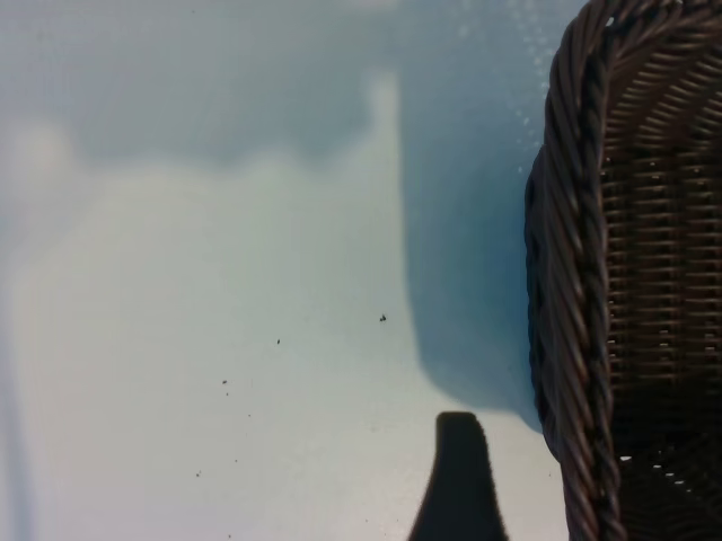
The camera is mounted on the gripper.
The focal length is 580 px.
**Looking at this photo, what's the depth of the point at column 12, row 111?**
22.0 cm

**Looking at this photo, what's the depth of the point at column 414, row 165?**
24.5 cm

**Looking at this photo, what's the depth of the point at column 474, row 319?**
25.3 cm

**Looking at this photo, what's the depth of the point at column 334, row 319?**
24.1 cm

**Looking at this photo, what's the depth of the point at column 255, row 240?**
23.4 cm

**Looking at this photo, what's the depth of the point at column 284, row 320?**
23.7 cm

